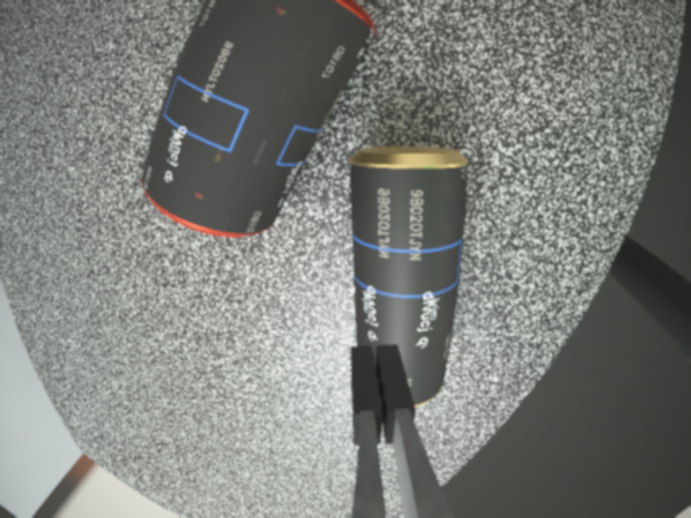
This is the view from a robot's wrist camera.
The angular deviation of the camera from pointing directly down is 26°.
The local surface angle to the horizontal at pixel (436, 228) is 27°.
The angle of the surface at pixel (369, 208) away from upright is 54°.
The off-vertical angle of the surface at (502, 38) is 90°.
